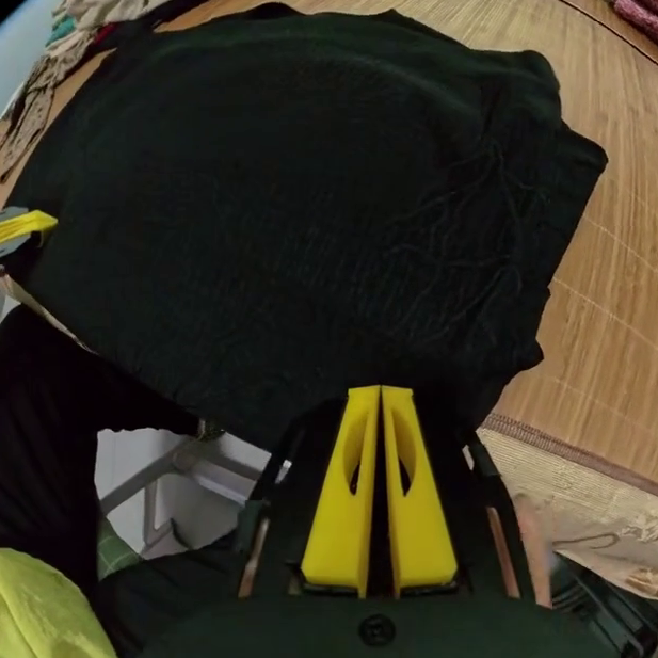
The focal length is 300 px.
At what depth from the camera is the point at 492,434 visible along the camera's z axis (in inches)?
6.44

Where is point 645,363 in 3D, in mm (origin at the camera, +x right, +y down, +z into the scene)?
(250, 8, 149)

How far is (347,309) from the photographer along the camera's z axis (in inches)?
6.90

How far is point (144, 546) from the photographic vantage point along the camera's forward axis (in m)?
0.623

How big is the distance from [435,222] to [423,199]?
1.7 cm

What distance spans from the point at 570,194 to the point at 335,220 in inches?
6.16

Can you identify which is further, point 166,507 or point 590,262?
point 166,507

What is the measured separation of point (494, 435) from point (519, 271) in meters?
0.107

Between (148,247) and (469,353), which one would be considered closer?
(469,353)

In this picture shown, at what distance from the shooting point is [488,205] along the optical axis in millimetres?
165

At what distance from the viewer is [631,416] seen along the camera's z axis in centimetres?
14.4

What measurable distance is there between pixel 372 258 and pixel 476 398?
0.342ft

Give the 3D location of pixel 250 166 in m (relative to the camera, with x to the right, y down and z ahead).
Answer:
(-0.058, -0.116, 0.200)

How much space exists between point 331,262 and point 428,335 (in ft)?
0.234

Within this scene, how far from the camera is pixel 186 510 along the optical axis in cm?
76.4

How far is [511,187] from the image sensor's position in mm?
163

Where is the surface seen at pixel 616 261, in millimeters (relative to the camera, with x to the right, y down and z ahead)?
(225, -73, 169)

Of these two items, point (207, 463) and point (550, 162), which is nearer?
point (550, 162)

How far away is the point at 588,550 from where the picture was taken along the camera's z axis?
156mm

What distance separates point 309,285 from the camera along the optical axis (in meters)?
0.181

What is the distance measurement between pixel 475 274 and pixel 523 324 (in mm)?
41
